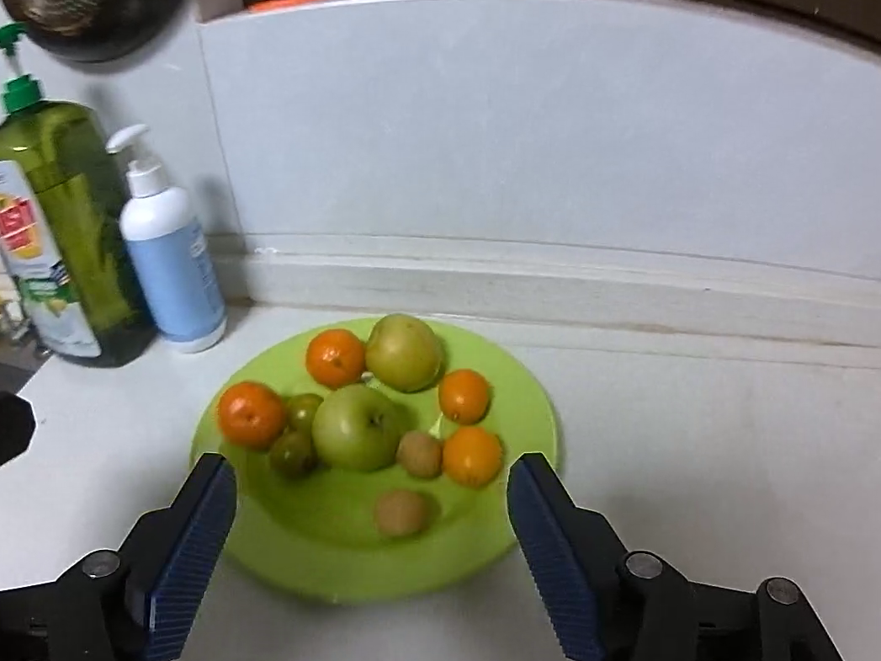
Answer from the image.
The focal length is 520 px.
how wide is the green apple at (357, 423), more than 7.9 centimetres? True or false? False
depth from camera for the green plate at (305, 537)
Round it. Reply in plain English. By my estimate, the green plate at (305, 537) is 26 centimetres from the camera.
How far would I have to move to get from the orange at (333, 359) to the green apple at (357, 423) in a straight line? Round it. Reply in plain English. As the crow flies, the orange at (333, 359) to the green apple at (357, 423) is 7 centimetres.
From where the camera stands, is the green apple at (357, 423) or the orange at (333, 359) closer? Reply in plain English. Checking the green apple at (357, 423) against the orange at (333, 359), the one with less depth is the green apple.
